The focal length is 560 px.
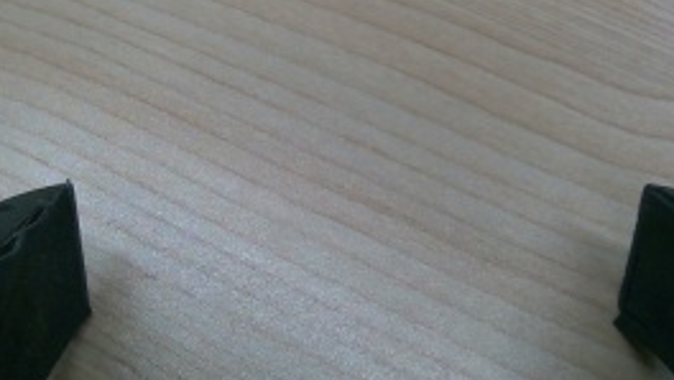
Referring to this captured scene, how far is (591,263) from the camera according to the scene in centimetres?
10.4

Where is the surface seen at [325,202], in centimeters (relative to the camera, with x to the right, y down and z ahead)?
(-0.2, 0.2, 10.7)

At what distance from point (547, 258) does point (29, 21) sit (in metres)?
0.121

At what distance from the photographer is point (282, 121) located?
4.46 inches

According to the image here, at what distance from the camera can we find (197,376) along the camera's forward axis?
0.094 meters

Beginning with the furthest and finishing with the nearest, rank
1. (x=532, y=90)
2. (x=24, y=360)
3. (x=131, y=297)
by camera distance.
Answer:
(x=532, y=90)
(x=131, y=297)
(x=24, y=360)

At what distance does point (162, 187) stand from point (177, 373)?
0.035 metres

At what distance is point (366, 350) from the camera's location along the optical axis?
3.80 inches

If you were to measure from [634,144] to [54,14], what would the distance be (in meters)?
0.128

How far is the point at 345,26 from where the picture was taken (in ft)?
0.406

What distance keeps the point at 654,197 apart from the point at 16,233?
0.277 ft

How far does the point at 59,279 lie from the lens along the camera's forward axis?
7.6 cm

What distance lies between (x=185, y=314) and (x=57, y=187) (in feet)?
0.110

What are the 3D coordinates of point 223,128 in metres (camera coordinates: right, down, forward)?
(-0.023, -0.013, 0.112)

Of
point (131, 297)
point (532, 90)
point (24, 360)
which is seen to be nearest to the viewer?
point (24, 360)

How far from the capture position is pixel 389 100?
11.6 cm

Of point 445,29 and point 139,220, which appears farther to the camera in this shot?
point 445,29

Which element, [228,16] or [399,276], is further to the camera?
[228,16]

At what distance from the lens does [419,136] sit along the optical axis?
0.113 m

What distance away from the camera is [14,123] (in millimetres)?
110

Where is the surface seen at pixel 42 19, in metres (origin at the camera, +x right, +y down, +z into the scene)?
(-0.067, -0.039, 0.121)

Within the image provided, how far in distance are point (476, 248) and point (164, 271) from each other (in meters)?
0.057

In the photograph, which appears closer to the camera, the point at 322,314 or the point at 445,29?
the point at 322,314
